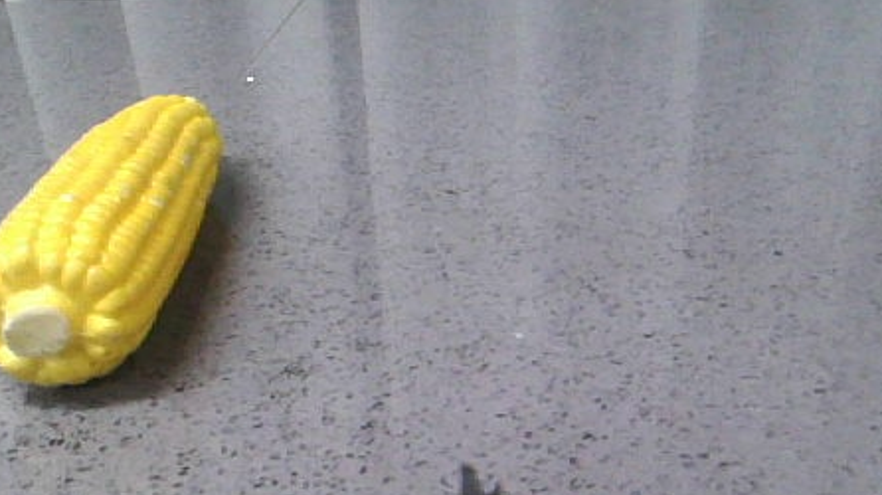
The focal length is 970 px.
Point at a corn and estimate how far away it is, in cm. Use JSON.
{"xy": [99, 236], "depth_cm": 26.0}
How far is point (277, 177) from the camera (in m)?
0.41
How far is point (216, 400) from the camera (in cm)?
26.8
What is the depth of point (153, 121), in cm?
33.9
